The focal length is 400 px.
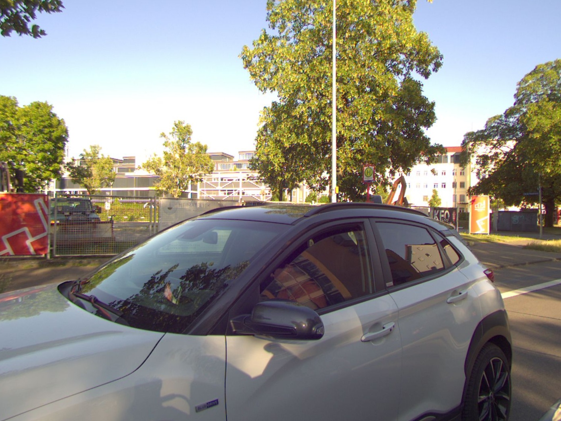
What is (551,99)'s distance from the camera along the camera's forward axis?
22.1m

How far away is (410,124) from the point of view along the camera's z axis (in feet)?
55.2

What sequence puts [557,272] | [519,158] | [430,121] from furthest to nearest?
[519,158] → [430,121] → [557,272]

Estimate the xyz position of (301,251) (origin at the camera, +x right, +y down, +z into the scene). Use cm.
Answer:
(19, 37, 379)

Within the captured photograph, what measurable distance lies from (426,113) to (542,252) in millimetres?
7629

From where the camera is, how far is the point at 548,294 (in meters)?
8.43

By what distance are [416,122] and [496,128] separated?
98.8 ft

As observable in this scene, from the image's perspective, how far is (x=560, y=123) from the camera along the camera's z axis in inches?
851

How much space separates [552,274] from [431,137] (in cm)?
748

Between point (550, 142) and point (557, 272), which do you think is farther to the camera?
point (550, 142)

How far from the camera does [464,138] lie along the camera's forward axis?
42221 millimetres

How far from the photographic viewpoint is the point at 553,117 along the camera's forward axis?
71.0 ft

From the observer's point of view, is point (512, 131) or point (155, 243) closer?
point (155, 243)

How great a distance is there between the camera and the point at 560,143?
2135 centimetres

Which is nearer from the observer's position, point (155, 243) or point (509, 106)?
point (155, 243)

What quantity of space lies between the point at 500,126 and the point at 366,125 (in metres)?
28.4

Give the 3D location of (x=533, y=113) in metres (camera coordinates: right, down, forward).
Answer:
(13.36, -4.99, 22.68)

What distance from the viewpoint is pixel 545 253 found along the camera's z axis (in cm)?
1695

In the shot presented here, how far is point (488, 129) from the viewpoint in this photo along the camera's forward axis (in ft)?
144

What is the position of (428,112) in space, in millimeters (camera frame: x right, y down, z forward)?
(5642, -3608, 15965)

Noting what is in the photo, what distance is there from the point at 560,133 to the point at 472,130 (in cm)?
2099

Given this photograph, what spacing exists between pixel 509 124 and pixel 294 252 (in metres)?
41.6

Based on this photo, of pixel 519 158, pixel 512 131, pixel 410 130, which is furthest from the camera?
pixel 519 158
